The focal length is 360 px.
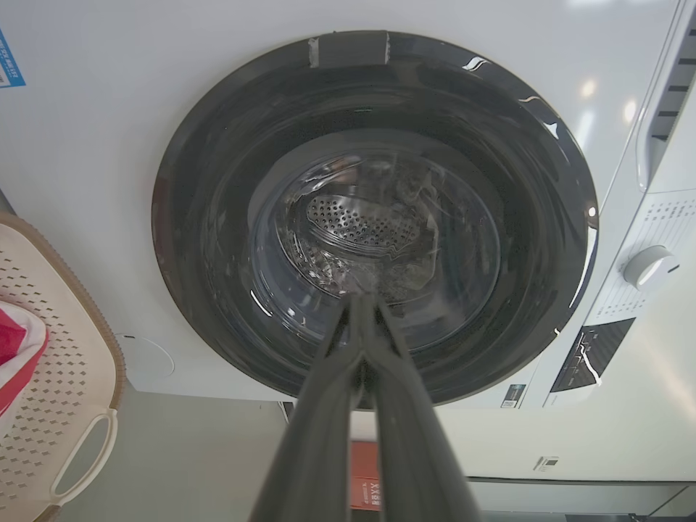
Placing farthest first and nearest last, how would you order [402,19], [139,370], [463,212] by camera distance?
[139,370] → [463,212] → [402,19]

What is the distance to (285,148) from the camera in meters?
0.375

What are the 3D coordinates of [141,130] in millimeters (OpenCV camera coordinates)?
(-218, -138, 387)

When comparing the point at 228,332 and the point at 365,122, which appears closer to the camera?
the point at 365,122

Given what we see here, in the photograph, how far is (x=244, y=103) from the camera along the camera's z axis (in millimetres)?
335

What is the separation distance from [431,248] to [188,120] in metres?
0.301

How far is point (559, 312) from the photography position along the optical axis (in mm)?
430

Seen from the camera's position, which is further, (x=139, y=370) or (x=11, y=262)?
(x=139, y=370)

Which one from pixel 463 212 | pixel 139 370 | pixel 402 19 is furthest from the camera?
pixel 139 370

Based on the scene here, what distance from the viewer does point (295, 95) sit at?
13.11 inches

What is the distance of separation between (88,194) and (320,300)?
316mm

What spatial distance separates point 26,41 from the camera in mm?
349

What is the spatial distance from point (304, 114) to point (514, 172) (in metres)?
0.218

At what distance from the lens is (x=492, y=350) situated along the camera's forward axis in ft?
1.547

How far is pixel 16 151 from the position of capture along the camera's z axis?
16.36 inches

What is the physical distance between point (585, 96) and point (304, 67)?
268 mm

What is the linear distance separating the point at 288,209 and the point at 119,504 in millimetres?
673

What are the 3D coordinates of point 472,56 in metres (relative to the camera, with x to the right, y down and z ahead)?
(0.108, -0.179, 0.309)

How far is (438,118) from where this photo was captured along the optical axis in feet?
1.117

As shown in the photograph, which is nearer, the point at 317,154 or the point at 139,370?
the point at 317,154

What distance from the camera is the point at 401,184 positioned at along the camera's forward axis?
403 millimetres

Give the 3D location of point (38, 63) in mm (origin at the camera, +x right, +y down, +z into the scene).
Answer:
(-306, -196, 359)

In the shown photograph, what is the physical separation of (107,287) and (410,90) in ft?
1.610
